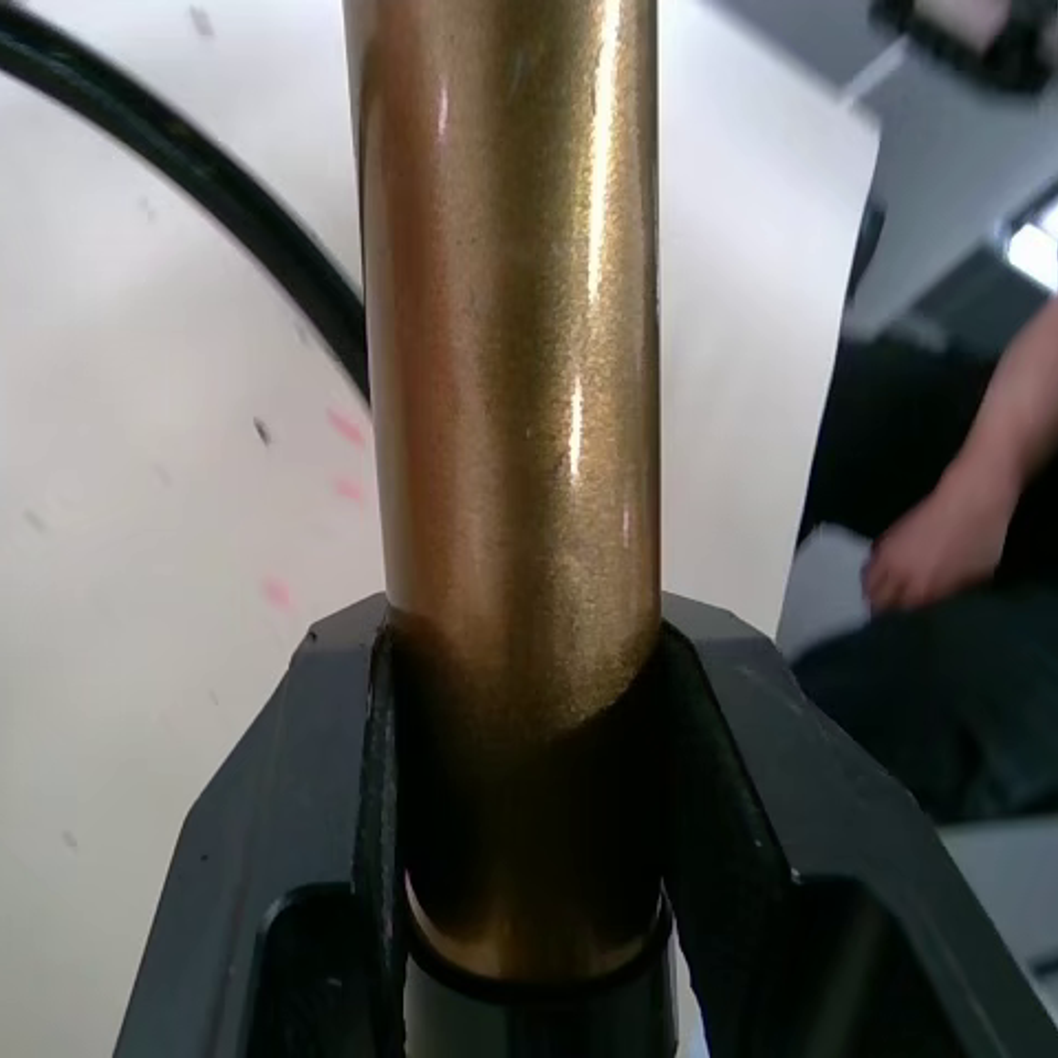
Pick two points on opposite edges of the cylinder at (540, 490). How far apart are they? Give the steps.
Actual size ≈ 2.5 cm
Edge pixels: (379, 493), (656, 489)
Size in pixels = √((656 - 379)² + (493 - 489)²) = 277 px
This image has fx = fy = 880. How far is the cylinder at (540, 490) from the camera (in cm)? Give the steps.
Depth = focal length × actual size / size in pixels = 880 × 2.5 / 277 = 7.9 cm
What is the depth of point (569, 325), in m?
0.074
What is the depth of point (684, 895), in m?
0.073
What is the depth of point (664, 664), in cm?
8.1
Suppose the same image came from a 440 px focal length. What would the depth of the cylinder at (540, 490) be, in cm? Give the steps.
Depth = focal length × actual size / size in pixels = 440 × 2.5 / 277 = 4.0 cm
